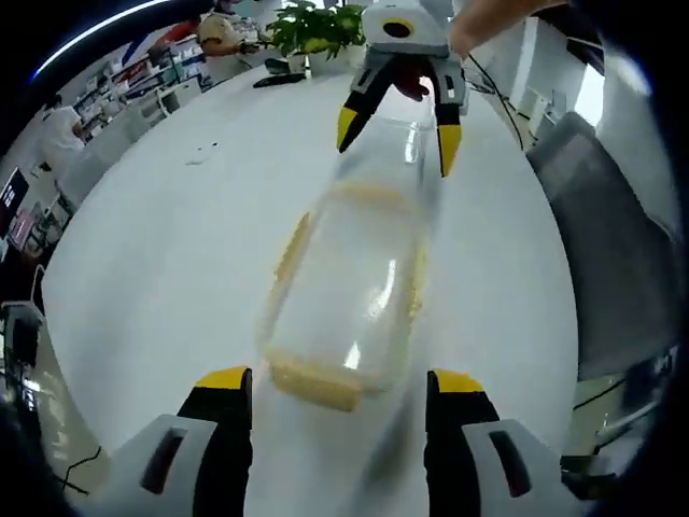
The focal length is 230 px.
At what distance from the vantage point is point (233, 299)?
0.587ft

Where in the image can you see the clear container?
[350,291]

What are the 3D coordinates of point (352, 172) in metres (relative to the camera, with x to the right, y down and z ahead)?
(0.014, -0.111, 0.254)

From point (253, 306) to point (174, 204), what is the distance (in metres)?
0.215

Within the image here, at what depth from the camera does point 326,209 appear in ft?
0.736

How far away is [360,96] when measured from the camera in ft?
0.585

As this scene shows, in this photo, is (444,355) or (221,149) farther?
(221,149)

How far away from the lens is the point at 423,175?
0.252 meters

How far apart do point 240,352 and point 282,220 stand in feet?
0.430

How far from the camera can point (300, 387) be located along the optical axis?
144mm

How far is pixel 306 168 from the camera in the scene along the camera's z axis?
26.1 cm

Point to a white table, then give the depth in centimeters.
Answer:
[160, 248], 21.2 centimeters

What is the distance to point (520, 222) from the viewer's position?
215 millimetres

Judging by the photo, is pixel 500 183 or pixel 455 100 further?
pixel 500 183

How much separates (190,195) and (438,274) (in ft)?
1.051

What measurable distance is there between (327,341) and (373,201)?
146 millimetres

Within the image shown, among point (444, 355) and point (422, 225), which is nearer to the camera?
point (444, 355)

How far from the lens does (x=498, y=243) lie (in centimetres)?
19.9

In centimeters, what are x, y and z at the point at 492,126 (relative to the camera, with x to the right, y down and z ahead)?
(35.2, -32.4, 36.3)
